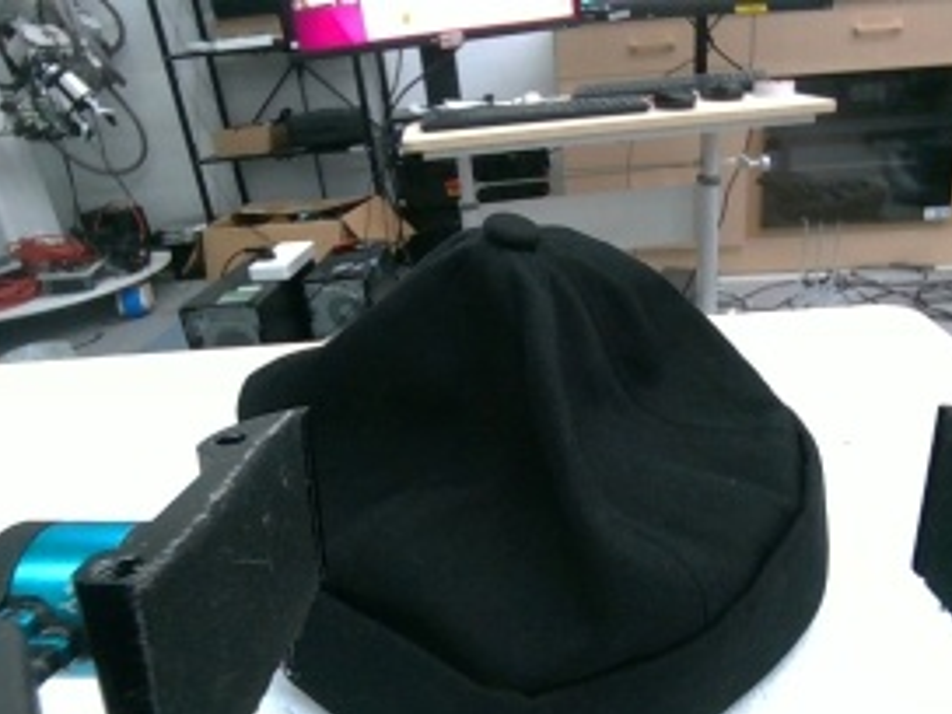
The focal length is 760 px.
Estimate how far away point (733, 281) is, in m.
2.619
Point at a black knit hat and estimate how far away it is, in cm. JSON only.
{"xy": [551, 474], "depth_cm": 18.4}
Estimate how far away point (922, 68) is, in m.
2.328
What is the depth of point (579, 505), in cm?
17.8
